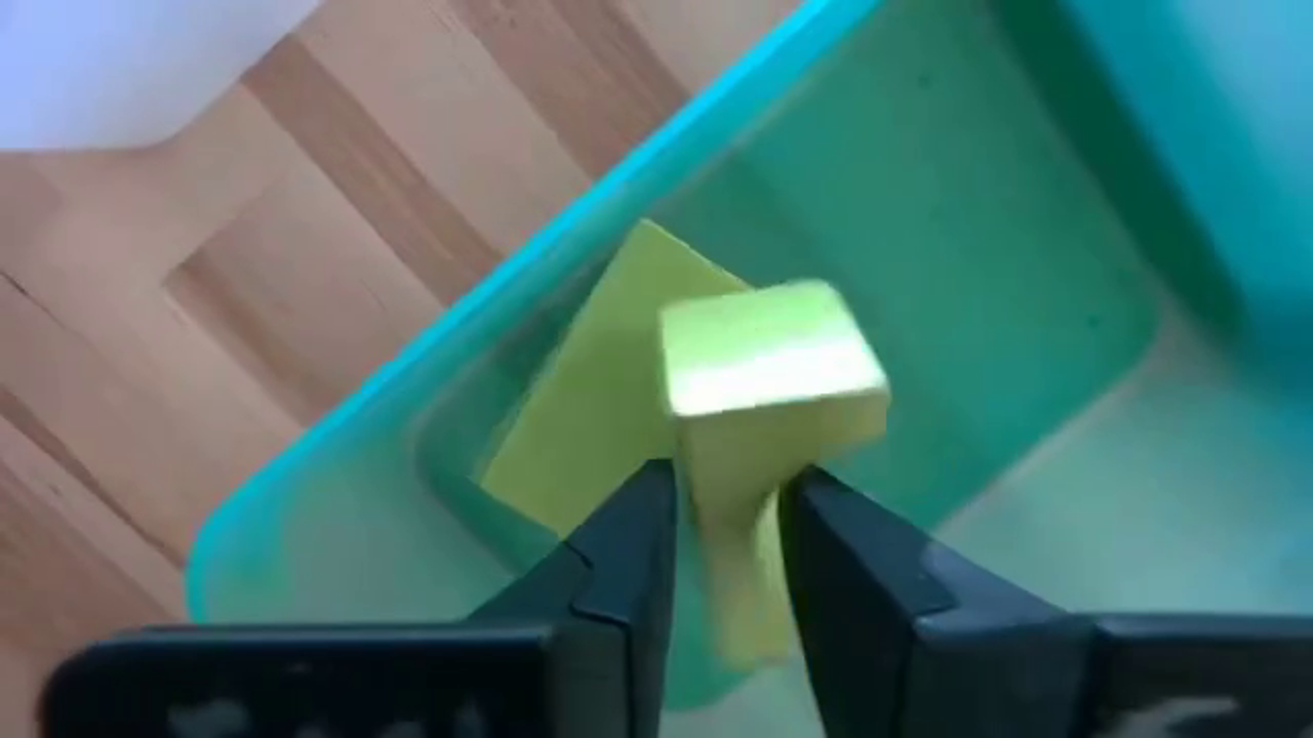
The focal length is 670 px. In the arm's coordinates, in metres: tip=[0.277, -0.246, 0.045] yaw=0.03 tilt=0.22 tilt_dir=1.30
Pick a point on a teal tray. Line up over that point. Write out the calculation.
Teal tray: pixel (329, 493)
Spot straight below the gripper: (731, 485)
Offset right in the image ≈ -0.088 m
Offset up in the image ≈ -0.016 m
Image right, in the arm's axes = (cos(yaw), sin(yaw)) = (cos(0.03), sin(0.03)) = (1.000, 0.030)
Image up, in the arm's axes = (-sin(yaw), cos(yaw)) = (-0.030, 1.000)
Move = offset right × image right + offset up × image up = -0.088 × (1.000, 0.030) + (-0.016) × (-0.030, 1.000) = (-0.088, -0.019) m
Goal = tip + move = (0.277, -0.246) + (-0.088, -0.019) = (0.189, -0.265) m
Distance to move = √((-0.088)² + (-0.019)²) = 0.090 m
Lined up to begin with (within 0.02 m)? 0.090 ≥ 0.02, so no
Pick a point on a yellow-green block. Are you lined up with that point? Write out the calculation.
Yellow-green block: pixel (770, 390)
Spot straight below the gripper: (731, 485)
Offset right in the image ≈ 0.003 m
Offset up in the image ≈ 0.019 m
Image right, in the arm's axes = (cos(yaw), sin(yaw)) = (cos(0.03), sin(0.03)) = (1.000, 0.030)
Image up, in the arm's axes = (-sin(yaw), cos(yaw)) = (-0.030, 1.000)
Move = offset right × image right + offset up × image up = 0.003 × (1.000, 0.030) + 0.019 × (-0.030, 1.000) = (0.002, 0.019) m
Goal = tip + move = (0.277, -0.246) + (0.002, 0.019) = (0.279, -0.227) m
Distance to move = √(0.002² + 0.019²) = 0.019 m
Lined up (within 0.02 m)? 0.019 < 0.02, so yes
